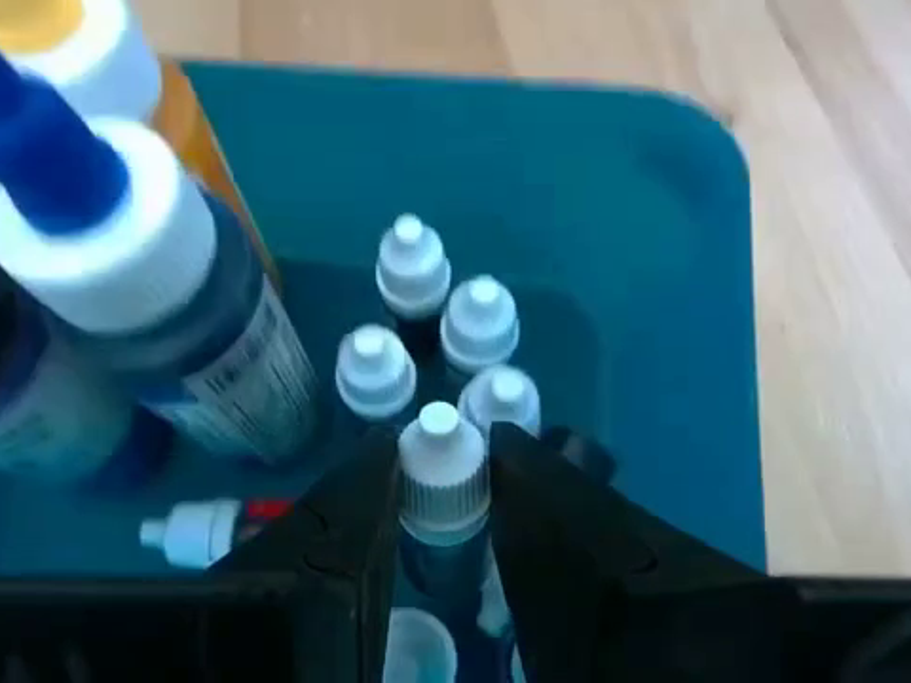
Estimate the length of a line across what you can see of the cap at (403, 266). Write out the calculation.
Physical size ≈ 1.6 cm
Edges: (376, 266), (448, 266)
Apparent size = 448 − 376 = 72 px
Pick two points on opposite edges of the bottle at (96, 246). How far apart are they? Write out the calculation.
Physical size ≈ 2.6 cm
Edges: (39, 301), (180, 168)
Apparent size = √((180 − 39)² + (301 − 168)²) = 194 px
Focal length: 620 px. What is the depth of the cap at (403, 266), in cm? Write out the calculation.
Depth = focal length × physical size ÷ apparent size = 620 × 1.6 ÷ 72 = 13.8 cm
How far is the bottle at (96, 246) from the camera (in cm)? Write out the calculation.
Depth = focal length × physical size ÷ apparent size = 620 × 2.6 ÷ 194 = 8.3 cm
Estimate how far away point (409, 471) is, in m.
0.094
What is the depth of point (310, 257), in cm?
18.7
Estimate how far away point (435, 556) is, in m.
0.107
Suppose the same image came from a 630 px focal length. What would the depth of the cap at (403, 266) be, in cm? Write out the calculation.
Depth = focal length × physical size ÷ apparent size = 630 × 1.6 ÷ 72 = 14.0 cm
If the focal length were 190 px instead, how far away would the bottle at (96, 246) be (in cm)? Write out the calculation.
Depth = focal length × physical size ÷ apparent size = 190 × 2.6 ÷ 194 = 2.5 cm
